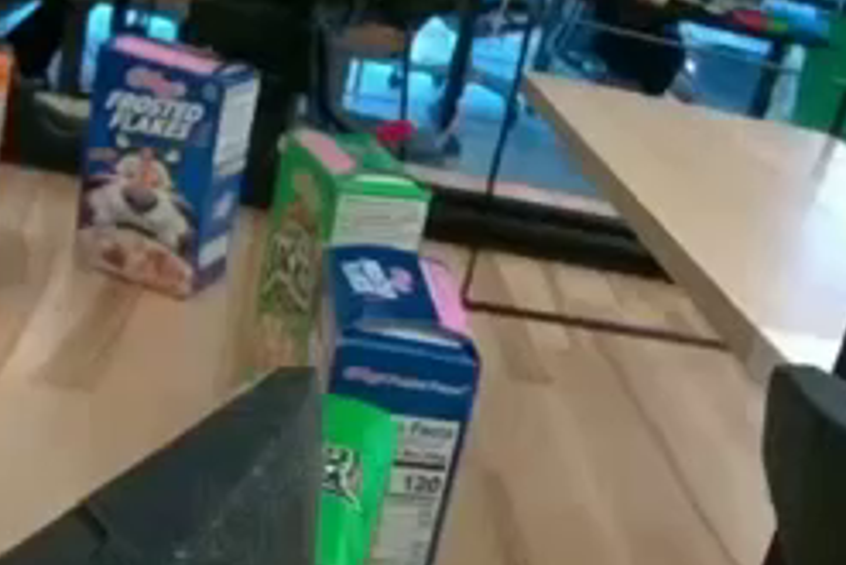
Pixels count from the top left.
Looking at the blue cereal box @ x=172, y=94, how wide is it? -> Roughly 81 millimetres.
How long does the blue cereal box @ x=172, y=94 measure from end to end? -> Best guess, 126 millimetres.
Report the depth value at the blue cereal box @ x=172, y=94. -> Approximately 559 millimetres.
